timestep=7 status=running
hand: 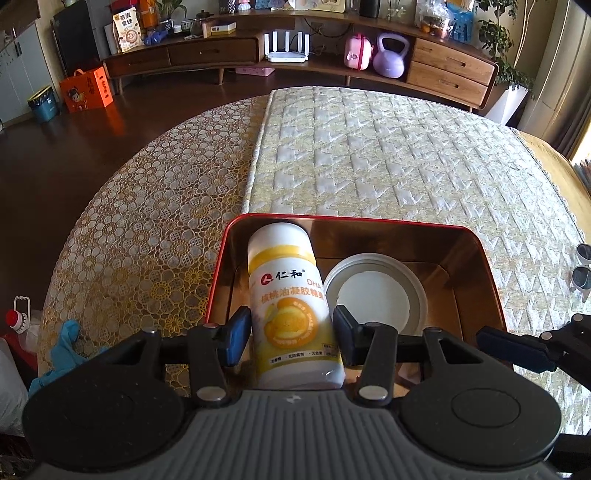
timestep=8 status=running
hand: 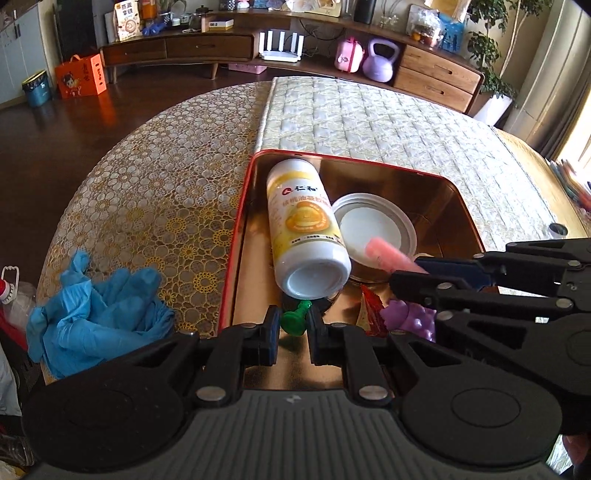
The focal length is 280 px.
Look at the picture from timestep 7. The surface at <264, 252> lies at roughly 0.166 meters from the camera.
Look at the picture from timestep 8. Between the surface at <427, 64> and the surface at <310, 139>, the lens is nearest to the surface at <310, 139>.
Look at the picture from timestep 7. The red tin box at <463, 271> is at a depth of 0.187 meters.
